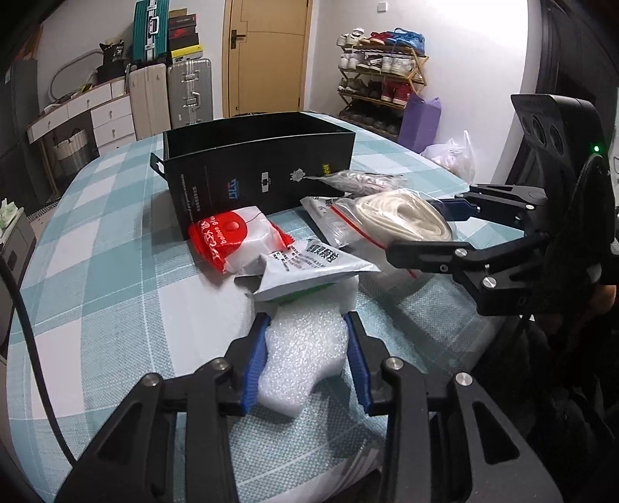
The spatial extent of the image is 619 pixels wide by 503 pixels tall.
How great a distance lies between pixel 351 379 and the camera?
117 mm

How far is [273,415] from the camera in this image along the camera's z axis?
99mm

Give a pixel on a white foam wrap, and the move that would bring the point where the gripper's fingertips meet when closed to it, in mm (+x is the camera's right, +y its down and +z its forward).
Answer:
(304, 358), offset (-2, 9, -33)

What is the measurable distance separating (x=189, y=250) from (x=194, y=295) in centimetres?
4.7

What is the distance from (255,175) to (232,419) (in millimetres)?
174

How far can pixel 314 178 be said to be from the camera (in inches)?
8.58

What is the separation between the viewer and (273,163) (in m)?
0.187

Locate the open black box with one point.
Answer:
(259, 176)

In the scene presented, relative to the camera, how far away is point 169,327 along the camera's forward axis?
0.128 m

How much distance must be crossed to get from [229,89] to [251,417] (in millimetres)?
2575

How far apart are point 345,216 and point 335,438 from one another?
0.437 feet

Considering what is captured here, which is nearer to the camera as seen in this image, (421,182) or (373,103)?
(421,182)

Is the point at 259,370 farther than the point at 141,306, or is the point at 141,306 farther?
the point at 141,306

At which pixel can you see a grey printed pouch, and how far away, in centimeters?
(310,267), 11.9 centimeters

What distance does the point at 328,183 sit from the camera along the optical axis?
21.4 centimetres

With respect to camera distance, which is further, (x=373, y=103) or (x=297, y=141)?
(x=373, y=103)

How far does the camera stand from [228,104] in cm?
193.9

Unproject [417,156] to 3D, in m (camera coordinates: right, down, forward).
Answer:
(0.222, -0.205, 0.416)

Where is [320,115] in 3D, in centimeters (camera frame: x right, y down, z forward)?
(3.5, -42.0, 61.4)

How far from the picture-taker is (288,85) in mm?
2108

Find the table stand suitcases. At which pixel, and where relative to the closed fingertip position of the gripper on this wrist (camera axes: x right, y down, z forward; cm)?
(170, 97), offset (-102.9, -123.3, 112.4)

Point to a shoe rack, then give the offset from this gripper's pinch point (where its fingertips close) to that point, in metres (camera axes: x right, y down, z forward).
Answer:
[381, 70], offset (0.482, -1.265, 1.017)
